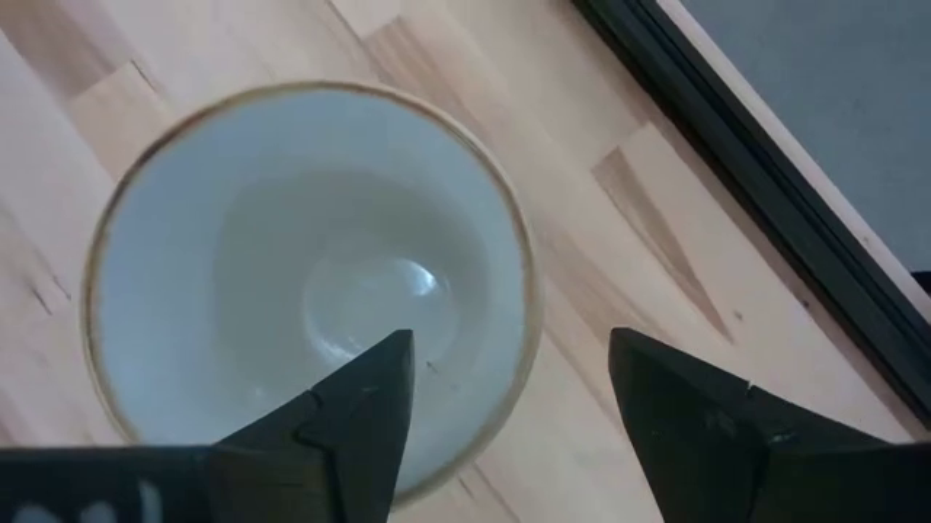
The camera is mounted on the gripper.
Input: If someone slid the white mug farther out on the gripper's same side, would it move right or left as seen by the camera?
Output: Left.
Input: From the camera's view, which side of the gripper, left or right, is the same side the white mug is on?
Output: Left.
